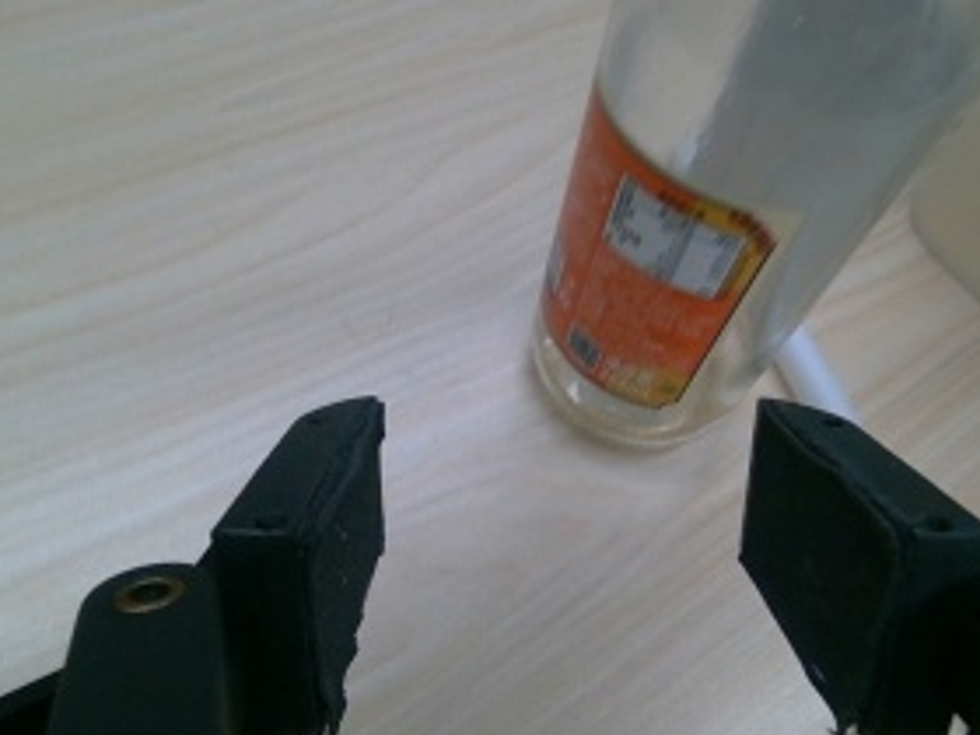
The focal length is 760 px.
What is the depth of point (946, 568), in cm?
7.1
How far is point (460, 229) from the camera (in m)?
0.246
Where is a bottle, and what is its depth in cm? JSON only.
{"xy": [775, 103], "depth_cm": 11.6}
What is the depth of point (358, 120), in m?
0.266
